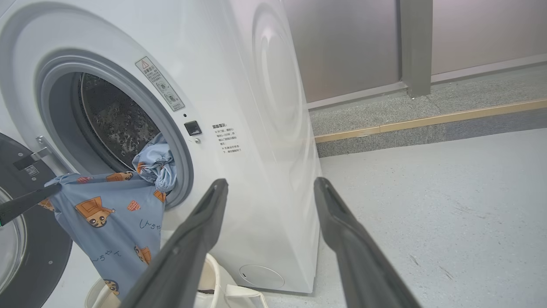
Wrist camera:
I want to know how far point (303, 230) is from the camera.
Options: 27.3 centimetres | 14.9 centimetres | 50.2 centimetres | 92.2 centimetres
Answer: 50.2 centimetres
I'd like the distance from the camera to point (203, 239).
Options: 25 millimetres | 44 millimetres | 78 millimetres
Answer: 78 millimetres
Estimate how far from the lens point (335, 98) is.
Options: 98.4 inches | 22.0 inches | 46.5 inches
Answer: 46.5 inches
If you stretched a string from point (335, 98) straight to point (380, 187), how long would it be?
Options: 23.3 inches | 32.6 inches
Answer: 23.3 inches
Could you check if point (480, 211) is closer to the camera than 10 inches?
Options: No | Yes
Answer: No
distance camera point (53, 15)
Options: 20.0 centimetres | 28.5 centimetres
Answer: 28.5 centimetres
